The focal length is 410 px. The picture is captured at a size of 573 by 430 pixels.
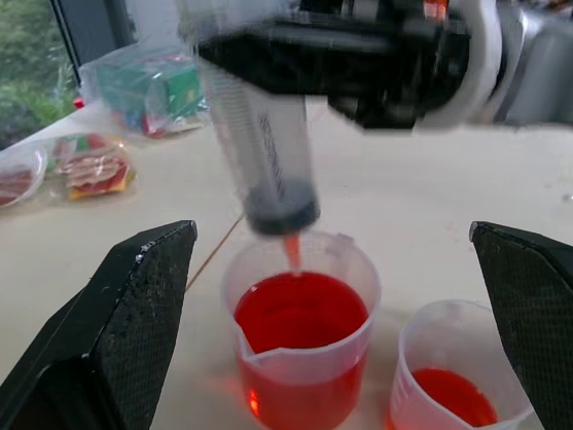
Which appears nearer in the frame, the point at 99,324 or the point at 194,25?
the point at 99,324

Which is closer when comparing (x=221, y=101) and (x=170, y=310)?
(x=170, y=310)

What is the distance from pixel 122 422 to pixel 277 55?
0.356ft

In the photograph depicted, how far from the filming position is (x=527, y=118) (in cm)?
18.8

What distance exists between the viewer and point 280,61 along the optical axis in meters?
0.131

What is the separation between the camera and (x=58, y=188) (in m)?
0.458

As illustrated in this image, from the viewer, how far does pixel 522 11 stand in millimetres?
167

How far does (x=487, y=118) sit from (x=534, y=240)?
13.0cm

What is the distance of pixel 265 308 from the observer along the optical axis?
27.7 centimetres

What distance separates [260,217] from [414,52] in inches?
3.70

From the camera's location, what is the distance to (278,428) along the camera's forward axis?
26.0 cm

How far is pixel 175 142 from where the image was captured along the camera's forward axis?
1.873 feet

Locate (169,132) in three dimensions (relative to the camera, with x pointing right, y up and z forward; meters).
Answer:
(-0.165, 0.117, 0.572)

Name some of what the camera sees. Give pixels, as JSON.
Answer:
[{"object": "orange nozzle", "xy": [292, 249]}]

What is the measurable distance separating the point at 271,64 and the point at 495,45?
0.092m

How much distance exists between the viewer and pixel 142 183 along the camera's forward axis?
491 mm

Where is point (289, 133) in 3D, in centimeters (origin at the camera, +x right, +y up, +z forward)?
(0.1, 3.2, 16.0)

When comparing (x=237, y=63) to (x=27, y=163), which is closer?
(x=237, y=63)
